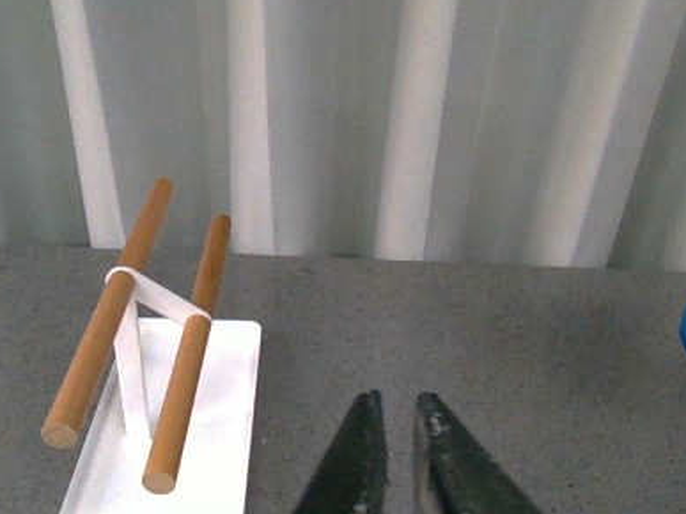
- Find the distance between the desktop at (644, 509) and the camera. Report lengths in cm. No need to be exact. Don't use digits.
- Forty-five centimetres
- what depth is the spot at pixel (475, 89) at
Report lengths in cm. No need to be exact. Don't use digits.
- Sixty-two centimetres
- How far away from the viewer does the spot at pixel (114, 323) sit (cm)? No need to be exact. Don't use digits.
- Thirty-five centimetres
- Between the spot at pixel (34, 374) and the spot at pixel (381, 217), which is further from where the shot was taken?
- The spot at pixel (381, 217)
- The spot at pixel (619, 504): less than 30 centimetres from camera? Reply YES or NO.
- NO
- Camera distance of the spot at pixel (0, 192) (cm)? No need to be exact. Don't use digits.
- Sixty-eight centimetres
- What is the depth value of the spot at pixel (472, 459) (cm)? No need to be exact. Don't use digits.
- Eight centimetres
